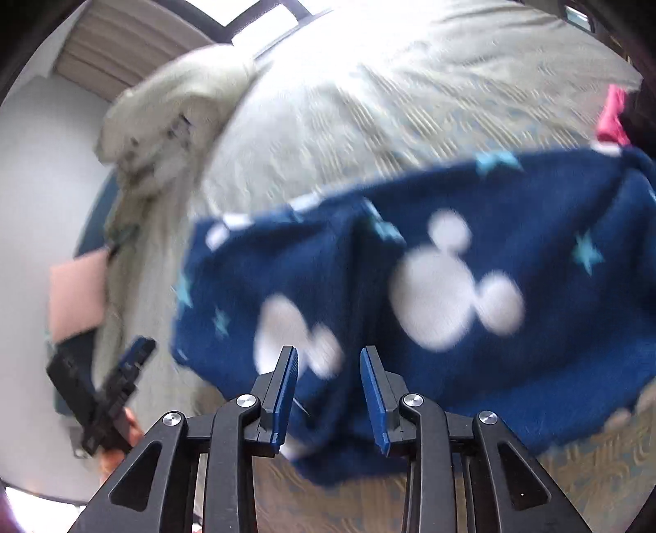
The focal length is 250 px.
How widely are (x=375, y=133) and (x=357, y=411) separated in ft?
0.988

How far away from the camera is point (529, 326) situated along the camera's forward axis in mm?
135

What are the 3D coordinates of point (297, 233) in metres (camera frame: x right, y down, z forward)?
(-0.031, -0.046, 0.227)

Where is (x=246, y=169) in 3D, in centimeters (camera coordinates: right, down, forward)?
(-16.2, -21.9, 42.9)

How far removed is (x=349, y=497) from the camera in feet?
0.537

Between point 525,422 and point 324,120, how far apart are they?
0.446 m

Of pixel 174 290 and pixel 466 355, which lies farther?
pixel 174 290

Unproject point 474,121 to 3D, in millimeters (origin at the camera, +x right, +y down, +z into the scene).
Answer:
(156, -176, 199)

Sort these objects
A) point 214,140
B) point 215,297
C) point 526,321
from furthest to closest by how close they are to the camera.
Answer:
1. point 214,140
2. point 215,297
3. point 526,321

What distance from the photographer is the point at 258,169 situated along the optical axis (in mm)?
400

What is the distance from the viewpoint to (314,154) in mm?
322

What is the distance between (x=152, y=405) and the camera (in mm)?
434

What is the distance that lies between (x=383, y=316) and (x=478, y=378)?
0.296 ft

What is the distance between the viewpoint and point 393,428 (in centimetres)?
7.0

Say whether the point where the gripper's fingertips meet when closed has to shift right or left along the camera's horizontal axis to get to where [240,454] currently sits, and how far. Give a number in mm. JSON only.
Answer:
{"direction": "left", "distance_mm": 26}

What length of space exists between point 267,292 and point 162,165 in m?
0.809

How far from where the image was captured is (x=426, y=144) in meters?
0.225

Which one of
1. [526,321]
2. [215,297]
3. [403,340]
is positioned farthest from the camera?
[215,297]

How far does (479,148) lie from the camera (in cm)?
19.0

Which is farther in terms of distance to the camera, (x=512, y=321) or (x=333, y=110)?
(x=333, y=110)

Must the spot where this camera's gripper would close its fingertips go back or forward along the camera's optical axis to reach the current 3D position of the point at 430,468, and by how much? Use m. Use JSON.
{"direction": "back", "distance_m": 0.082}

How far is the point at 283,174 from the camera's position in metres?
0.351

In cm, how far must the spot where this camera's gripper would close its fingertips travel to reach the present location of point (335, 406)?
7.4

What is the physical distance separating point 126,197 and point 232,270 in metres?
0.964

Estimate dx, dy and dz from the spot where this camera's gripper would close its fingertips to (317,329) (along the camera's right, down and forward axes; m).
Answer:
(-0.012, 0.000, 0.065)

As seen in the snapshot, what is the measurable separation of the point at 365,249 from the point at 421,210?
0.209 feet

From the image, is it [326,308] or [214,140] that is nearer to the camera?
[326,308]
